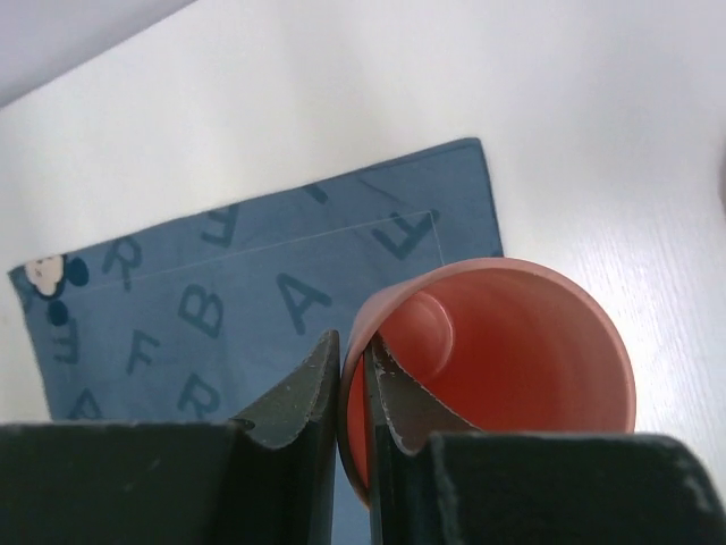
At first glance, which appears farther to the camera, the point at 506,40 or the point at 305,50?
the point at 305,50

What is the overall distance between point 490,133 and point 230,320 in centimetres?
31.2

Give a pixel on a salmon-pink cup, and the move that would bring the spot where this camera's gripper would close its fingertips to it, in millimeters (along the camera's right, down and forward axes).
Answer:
(499, 375), offset (68, 26, 59)

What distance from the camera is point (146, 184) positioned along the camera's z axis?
1.580ft

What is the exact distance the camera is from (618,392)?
0.148m

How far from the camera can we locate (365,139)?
403mm

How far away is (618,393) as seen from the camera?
14.8 cm

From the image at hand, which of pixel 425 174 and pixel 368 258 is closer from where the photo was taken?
pixel 425 174

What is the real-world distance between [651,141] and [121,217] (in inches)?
20.43

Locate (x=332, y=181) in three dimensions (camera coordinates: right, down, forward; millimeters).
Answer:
(-28, -89, 415)

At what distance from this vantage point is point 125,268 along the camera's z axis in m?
0.503

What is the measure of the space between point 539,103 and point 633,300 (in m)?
0.174

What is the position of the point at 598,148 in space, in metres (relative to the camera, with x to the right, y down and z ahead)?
(0.185, -0.100, 0.346)

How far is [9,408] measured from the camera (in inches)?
23.38

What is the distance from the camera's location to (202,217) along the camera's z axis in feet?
1.522

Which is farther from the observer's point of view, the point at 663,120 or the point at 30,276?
the point at 30,276

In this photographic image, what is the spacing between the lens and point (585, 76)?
1.129 feet

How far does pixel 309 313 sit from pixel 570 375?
11.78 inches
